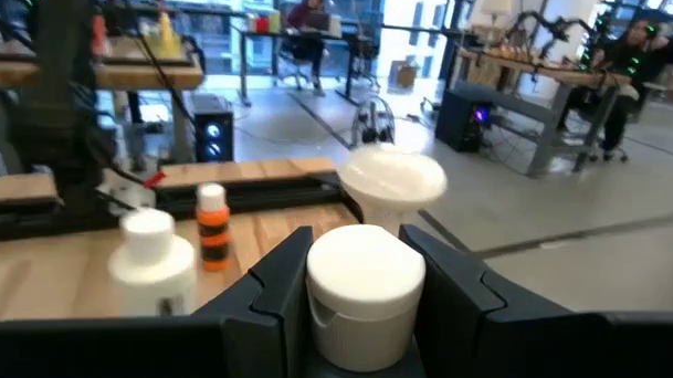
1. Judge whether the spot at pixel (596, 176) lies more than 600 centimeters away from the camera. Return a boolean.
False
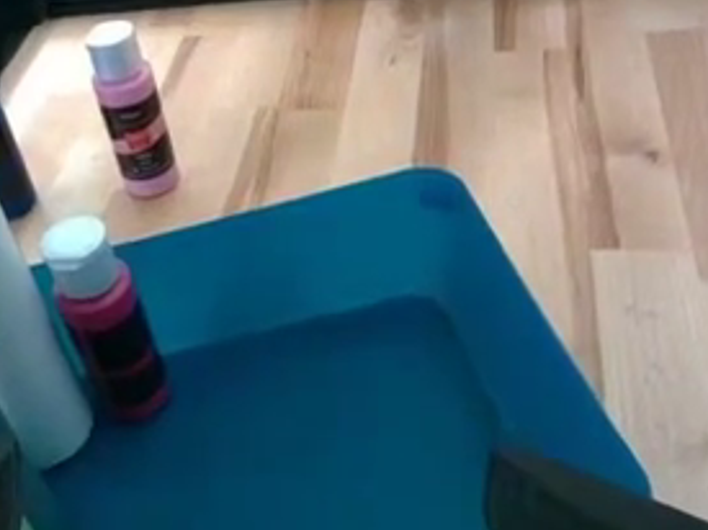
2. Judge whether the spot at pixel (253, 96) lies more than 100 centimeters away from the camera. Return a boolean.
False
